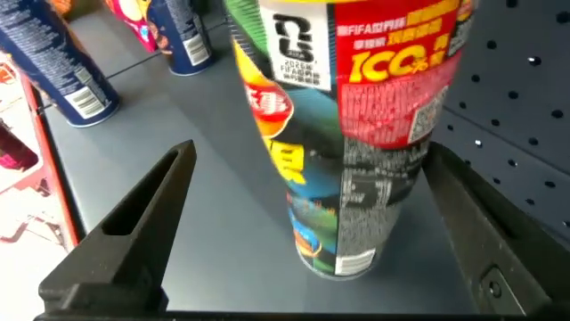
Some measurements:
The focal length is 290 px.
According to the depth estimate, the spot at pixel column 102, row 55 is 17 inches from the camera.
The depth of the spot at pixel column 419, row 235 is 9 inches.
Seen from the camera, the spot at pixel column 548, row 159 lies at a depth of 8 inches.
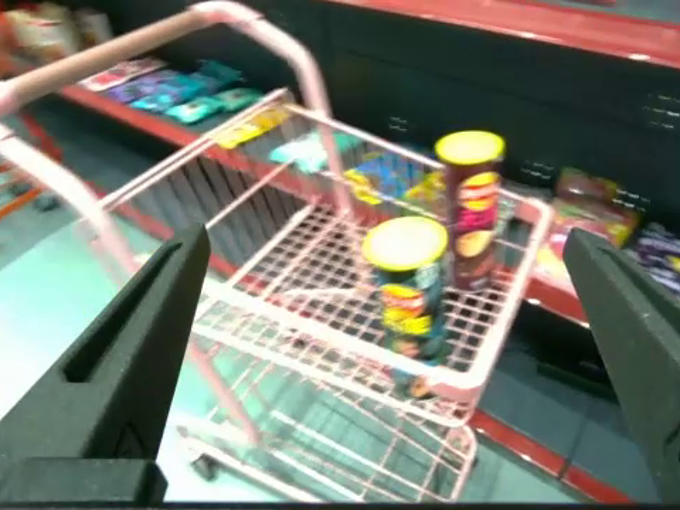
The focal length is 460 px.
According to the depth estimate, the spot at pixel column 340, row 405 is 45 inches from the camera.
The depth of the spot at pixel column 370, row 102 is 44 inches.
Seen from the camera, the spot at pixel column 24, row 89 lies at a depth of 20 inches.
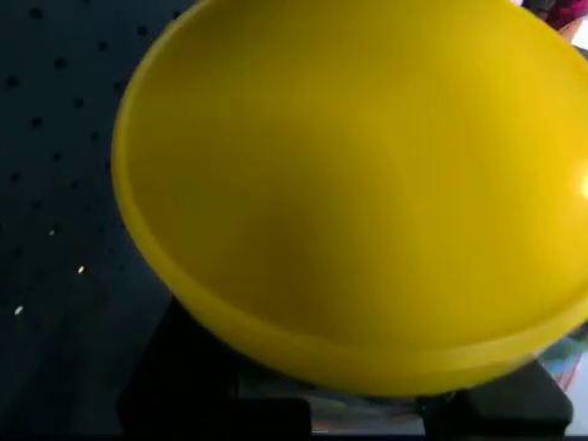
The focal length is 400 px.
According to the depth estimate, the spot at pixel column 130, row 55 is 10 inches from the camera.
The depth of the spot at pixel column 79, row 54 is 9 inches.
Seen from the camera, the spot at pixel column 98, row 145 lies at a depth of 11 inches.
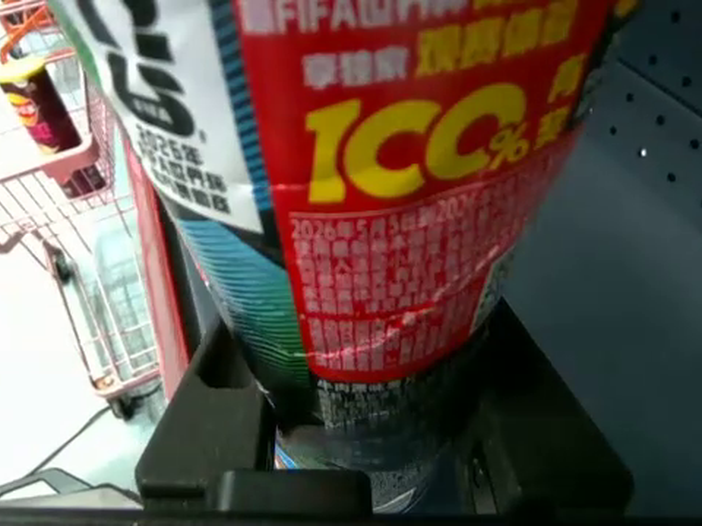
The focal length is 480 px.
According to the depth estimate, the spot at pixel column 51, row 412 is 46 inches from the camera.
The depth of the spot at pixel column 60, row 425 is 45 inches.
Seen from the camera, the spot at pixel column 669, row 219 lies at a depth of 12 inches.
